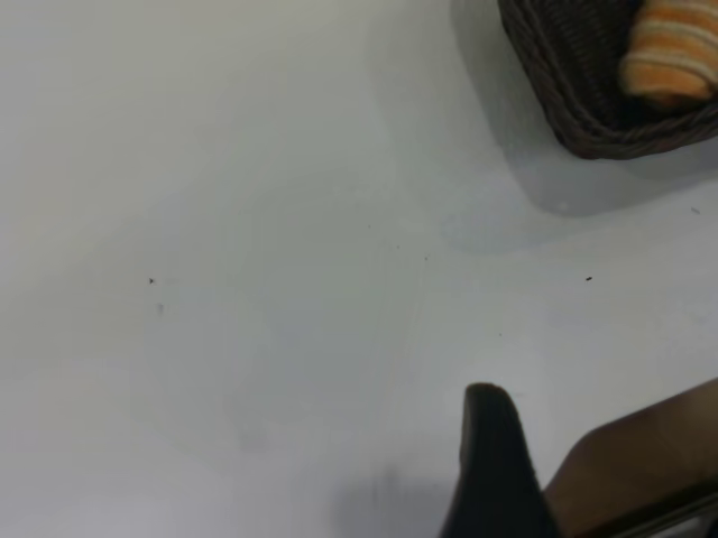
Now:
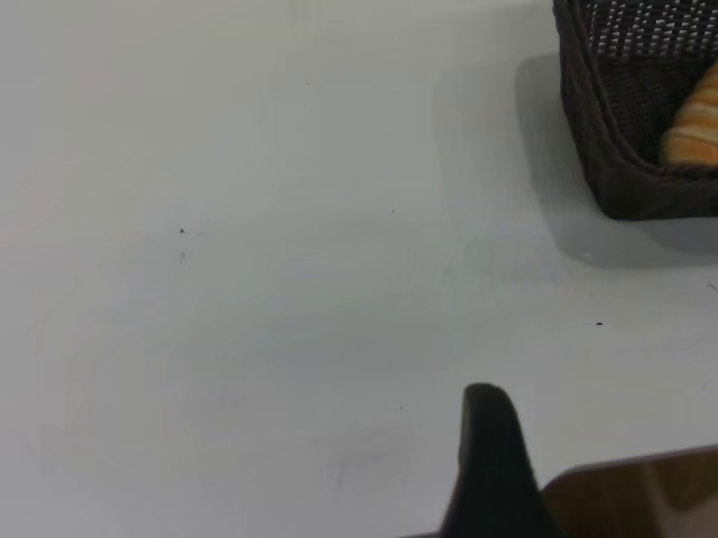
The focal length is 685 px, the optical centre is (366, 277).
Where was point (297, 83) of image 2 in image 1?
[219, 77]
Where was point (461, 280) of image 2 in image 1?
[443, 264]
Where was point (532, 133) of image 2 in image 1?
[481, 77]
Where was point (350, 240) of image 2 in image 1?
[322, 247]
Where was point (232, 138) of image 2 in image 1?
[169, 160]
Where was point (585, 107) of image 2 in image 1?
[534, 70]
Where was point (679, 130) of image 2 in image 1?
[637, 55]
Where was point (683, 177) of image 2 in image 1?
[652, 139]
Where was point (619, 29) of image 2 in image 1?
out of view
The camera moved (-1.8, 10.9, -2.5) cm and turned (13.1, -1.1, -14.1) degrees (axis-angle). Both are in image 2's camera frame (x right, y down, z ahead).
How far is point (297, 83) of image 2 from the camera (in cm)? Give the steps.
In image 1: (219, 77)
Lens distortion: small
Corrected for the turn = (219, 77) rotated by (-13.1, 1.1, 14.1) degrees = (271, 211)
Parallax in y = 211 − 83 = 128 px
Pixels from centre = 211 − 277 = -66 px
Depth = (focal length × move down − pixels from centre × move ahead) ÷ parallax = (685 × 10.9 − (-66) × (-2.5)) ÷ 128 = (7466.5 − 165) ÷ 128 = 7301.5 ÷ 128 = 57.0 cm
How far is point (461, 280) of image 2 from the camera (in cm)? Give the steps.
In image 1: (443, 264)
Lens distortion: small
Corrected for the turn = (443, 264) rotated by (-13.1, 1.1, 14.1) degrees = (440, 443)
Parallax in y = 443 − 280 = 163 px
Pixels from centre = 443 − 277 = 166 px
Depth = (focal length × move down − pixels from centre × move ahead) ÷ parallax = (685 × 10.9 − 166 × (-2.5)) ÷ 163 = (7466.5 − (-415)) ÷ 163 = 7881.5 ÷ 163 = 48.4 cm
